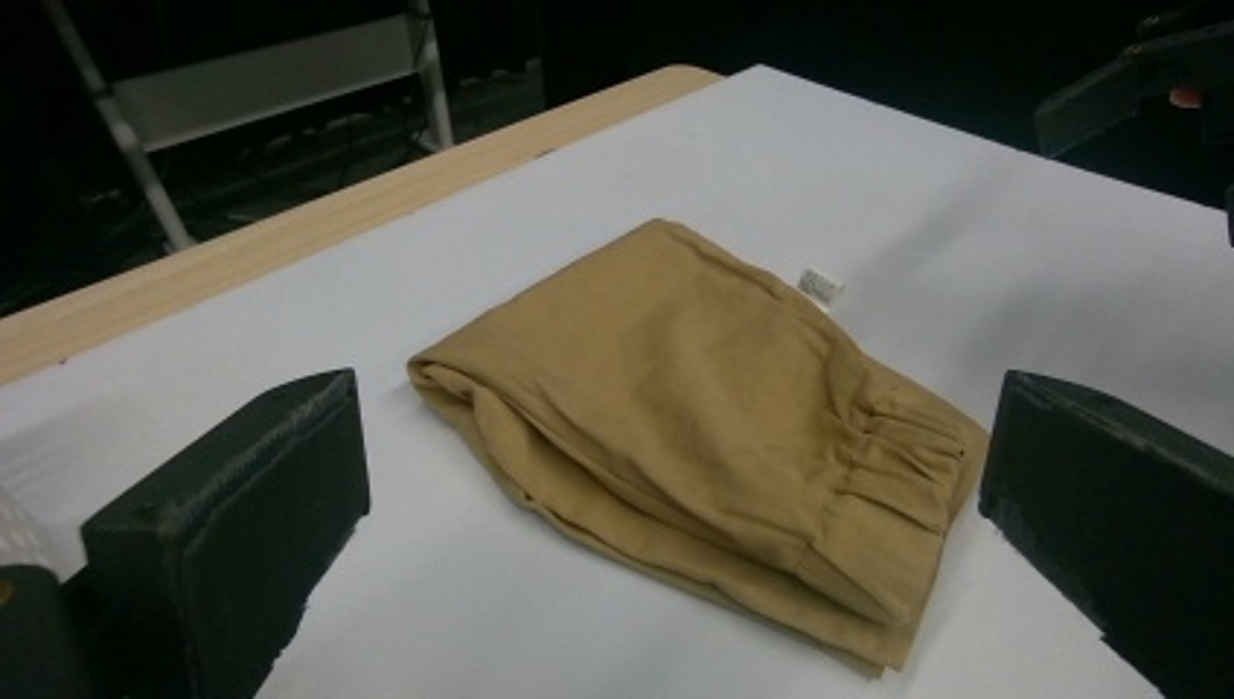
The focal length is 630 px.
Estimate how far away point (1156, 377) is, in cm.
32.3
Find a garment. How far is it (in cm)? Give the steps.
Location: (685, 423)
Endpoints: (495, 309), (942, 553)
Apparent span = √((942 - 495)² + (553 - 309)²) = 509 px
Physical span ≈ 21.6 cm
Depth = focal length × physical span / apparent span = 630 × 21.6 / 509 = 26.7 cm
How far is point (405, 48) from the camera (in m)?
1.659
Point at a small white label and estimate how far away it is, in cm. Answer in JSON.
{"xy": [819, 281], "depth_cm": 31.6}
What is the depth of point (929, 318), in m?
0.353
